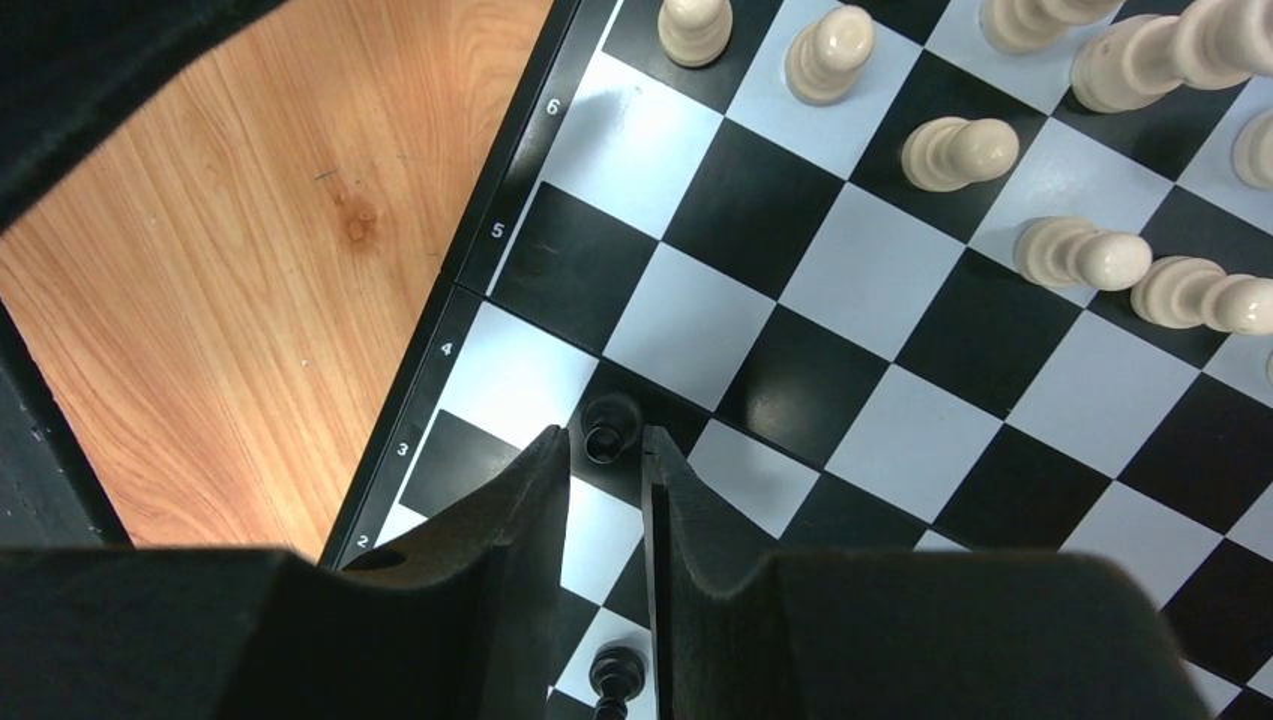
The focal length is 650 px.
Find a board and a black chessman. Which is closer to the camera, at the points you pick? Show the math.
Board: at (704, 261), depth ≈ 15.3 cm
Black chessman: at (616, 675), depth ≈ 17.7 cm
Comparison: 15.3 < 17.7
Closer: board
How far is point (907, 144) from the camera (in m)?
0.139
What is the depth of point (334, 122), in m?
0.169
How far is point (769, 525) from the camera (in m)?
0.168
